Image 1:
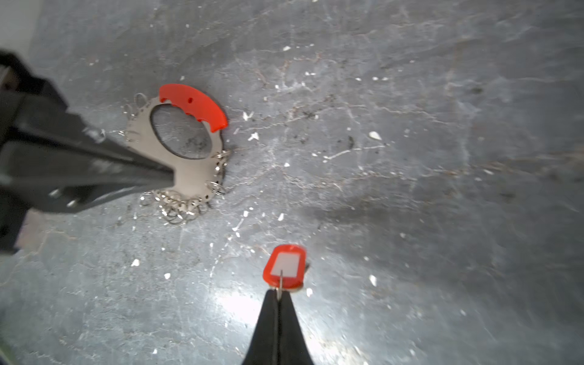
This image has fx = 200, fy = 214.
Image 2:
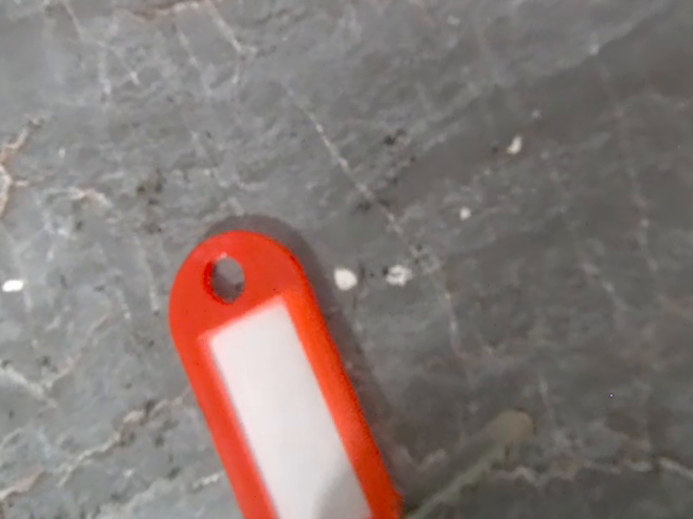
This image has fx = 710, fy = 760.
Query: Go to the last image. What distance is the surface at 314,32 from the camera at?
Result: Roughly 95 millimetres.
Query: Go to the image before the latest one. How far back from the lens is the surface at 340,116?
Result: Roughly 178 millimetres.
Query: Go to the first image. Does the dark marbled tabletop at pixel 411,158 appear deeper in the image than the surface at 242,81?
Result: No.
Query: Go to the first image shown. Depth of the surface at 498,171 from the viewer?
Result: Roughly 136 millimetres.
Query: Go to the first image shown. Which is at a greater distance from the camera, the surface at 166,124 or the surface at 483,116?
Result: The surface at 166,124.
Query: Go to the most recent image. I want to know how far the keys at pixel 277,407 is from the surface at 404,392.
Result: Roughly 18 millimetres.
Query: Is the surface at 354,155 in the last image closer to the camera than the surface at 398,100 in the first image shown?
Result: Yes.
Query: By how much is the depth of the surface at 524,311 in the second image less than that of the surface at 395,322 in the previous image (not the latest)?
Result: 53 millimetres.
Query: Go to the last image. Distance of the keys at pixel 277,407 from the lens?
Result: Roughly 101 millimetres.
